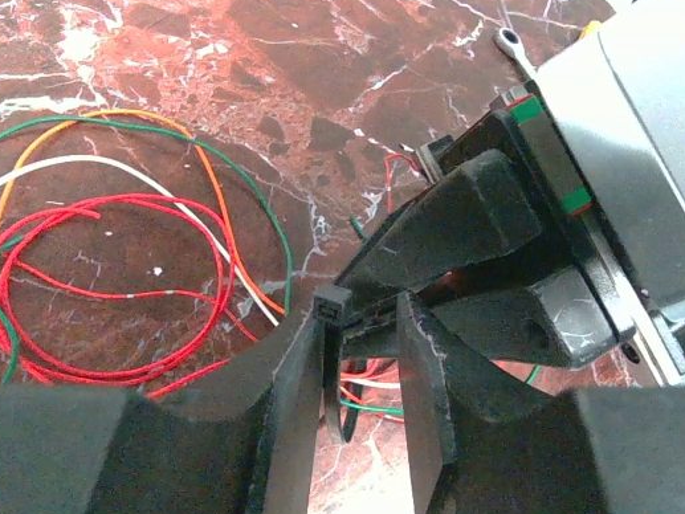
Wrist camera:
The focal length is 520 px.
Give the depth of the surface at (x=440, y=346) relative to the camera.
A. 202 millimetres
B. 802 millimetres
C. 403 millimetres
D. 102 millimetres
D.
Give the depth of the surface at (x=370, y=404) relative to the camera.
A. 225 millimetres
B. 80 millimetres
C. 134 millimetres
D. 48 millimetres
A.
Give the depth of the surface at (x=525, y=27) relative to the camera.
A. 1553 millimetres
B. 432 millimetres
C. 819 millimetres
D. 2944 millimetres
B.
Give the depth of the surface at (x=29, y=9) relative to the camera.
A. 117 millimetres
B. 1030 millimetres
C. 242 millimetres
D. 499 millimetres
C.
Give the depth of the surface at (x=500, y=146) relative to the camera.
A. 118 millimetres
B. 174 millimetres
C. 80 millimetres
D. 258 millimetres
A.
